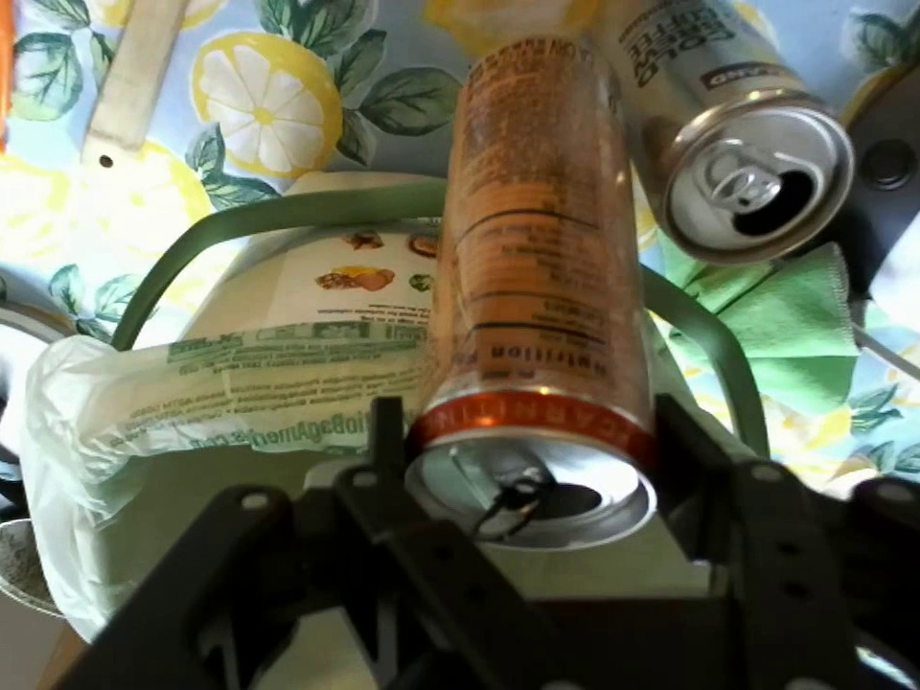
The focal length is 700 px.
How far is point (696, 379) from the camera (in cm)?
45.9
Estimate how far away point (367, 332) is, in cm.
22.5
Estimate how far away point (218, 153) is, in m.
0.375
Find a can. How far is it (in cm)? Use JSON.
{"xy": [531, 429], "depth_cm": 13.4}
